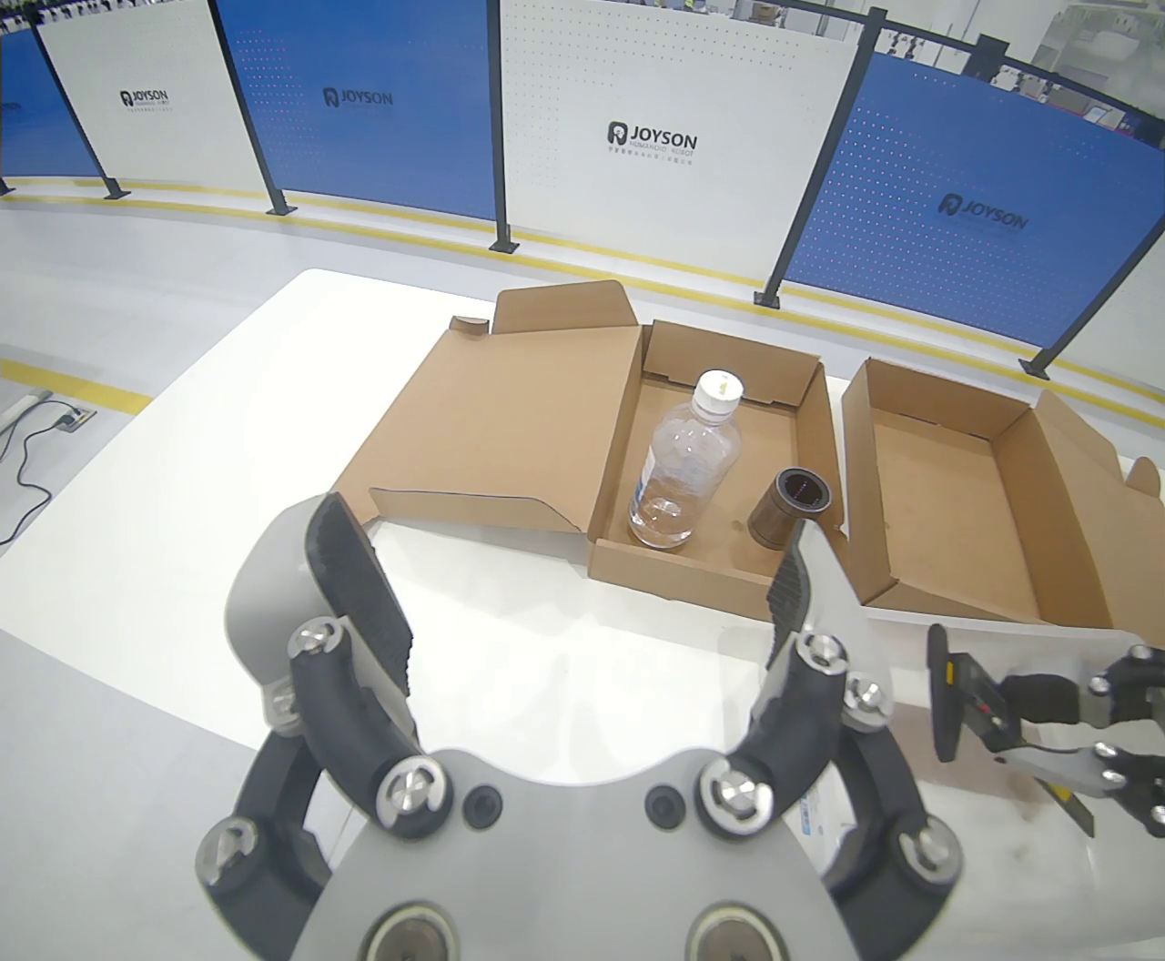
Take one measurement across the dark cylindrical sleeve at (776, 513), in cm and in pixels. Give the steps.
True span ≈ 8.2 cm
Opposite edges: (752, 536), (818, 477)
Apparent span = √((818 − 752)² + (536 − 477)²) = 89 px
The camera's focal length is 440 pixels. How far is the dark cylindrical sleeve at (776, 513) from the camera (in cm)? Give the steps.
Distance = focal length × true span / apparent span = 440 × 8.2 / 89 = 40.5 cm
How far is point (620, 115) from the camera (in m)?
1.816
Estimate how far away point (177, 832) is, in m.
0.782
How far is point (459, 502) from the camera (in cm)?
34.8
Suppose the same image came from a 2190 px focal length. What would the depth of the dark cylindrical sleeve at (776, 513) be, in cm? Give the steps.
Distance = focal length × true span / apparent span = 2190 × 8.2 / 89 = 201.8 cm
